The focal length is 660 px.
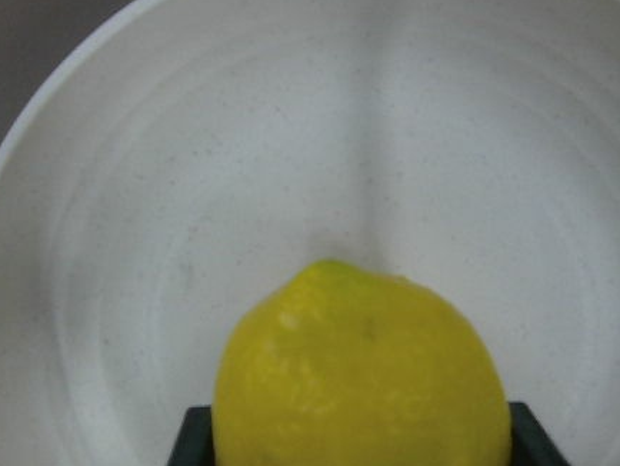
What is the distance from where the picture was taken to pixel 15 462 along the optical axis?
0.533 ft

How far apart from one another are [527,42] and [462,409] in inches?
3.30

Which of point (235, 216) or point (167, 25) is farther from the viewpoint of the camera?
point (235, 216)

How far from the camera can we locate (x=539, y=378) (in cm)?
17.7

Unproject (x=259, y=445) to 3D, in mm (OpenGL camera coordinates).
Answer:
(-10, -41, -131)

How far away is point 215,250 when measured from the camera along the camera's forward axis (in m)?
0.169

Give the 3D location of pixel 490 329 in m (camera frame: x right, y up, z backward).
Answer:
(0.047, -0.025, -0.175)

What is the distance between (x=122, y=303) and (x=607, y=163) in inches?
4.97

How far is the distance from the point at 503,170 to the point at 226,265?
74 millimetres

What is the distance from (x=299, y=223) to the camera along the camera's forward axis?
0.168 m

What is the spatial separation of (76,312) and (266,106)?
2.78 inches

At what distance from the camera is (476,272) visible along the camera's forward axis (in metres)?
0.172

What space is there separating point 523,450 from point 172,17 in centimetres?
11.4

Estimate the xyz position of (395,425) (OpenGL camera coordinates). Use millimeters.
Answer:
(16, -36, -127)

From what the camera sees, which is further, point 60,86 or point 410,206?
point 410,206

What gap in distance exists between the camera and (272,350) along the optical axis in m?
0.134

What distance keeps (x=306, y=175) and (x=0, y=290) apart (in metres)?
0.077

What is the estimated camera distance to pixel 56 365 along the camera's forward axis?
16.8 centimetres

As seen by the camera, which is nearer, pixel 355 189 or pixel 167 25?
pixel 167 25

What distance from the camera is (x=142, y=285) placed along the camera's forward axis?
170 mm

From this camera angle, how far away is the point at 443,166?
0.165m
